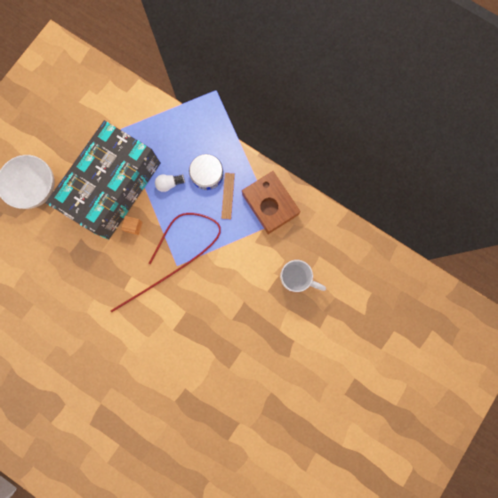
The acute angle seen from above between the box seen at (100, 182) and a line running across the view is 58°.
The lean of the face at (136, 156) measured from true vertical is 90°.
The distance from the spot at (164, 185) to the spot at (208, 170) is 115mm.
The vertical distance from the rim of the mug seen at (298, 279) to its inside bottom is 60mm.
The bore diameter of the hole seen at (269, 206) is 45mm.
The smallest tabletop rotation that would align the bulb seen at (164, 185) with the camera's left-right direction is 13°.
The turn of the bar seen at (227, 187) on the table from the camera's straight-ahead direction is 3°.
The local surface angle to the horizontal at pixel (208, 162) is 0°.
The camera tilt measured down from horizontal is 82°.
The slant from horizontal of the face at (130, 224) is 0°.
